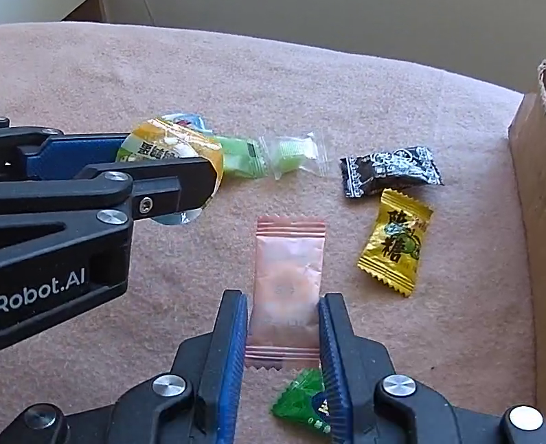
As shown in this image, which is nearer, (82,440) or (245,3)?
(82,440)

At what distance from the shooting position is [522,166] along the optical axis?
20.5 cm

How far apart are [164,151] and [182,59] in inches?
6.54

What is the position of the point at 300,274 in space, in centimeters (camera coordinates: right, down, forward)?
(0.8, 1.6, 12.7)

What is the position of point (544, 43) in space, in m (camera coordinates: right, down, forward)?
(0.458, -0.292, 0.556)

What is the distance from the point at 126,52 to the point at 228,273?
0.671 feet

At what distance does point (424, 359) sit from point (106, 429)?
13.4 cm

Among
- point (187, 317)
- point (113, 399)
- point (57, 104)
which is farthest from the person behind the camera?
point (57, 104)

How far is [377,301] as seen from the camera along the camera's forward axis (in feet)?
0.586

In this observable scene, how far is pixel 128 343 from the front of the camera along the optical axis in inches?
6.57

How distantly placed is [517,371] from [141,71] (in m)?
0.290

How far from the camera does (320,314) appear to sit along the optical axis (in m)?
0.115

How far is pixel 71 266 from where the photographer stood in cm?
7.6

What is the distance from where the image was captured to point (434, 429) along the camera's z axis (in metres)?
0.065

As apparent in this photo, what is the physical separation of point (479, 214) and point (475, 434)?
162 millimetres

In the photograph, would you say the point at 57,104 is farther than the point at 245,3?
No

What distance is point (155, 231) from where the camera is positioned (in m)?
0.200

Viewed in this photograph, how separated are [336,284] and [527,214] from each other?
0.110 m

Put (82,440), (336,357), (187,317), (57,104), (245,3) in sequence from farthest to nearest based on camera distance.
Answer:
(245,3)
(57,104)
(187,317)
(336,357)
(82,440)

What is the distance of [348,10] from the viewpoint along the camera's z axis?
618mm

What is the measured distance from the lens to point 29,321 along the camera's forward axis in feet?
0.227

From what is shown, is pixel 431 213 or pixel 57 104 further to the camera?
pixel 57 104

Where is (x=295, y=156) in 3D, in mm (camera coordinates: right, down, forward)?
(12, -33, 213)
